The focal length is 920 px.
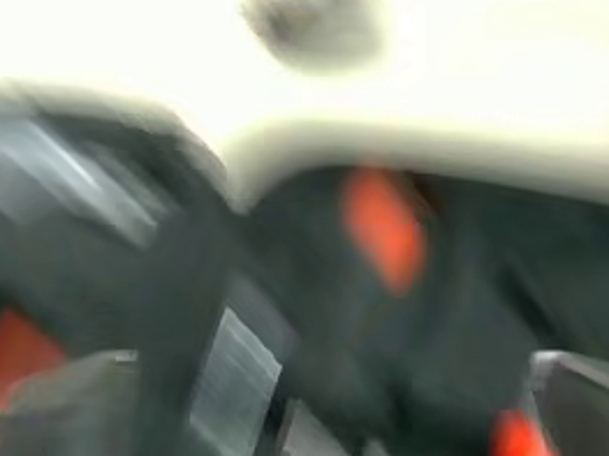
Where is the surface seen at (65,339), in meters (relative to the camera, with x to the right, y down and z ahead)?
(-0.066, 0.031, 0.248)

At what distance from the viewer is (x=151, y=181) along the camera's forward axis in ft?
0.96

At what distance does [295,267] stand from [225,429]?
0.207 feet

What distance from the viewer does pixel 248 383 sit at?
0.24 m

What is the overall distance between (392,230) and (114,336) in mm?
89

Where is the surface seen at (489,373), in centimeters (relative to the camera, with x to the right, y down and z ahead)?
(4.9, 3.9, 24.0)

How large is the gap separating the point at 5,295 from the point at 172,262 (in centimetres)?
4.9

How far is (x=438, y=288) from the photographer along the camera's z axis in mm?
264

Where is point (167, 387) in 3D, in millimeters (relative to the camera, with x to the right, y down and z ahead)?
(-35, 41, 231)

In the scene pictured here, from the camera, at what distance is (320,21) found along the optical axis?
38.4cm

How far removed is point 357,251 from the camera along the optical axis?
0.903ft

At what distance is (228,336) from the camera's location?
0.25 meters

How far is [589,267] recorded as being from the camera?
10.68 inches

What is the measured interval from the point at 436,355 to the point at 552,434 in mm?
141

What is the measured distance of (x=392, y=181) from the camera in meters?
0.29

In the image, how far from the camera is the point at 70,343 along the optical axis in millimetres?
247

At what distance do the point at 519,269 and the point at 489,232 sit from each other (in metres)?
0.02

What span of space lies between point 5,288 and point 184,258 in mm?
52
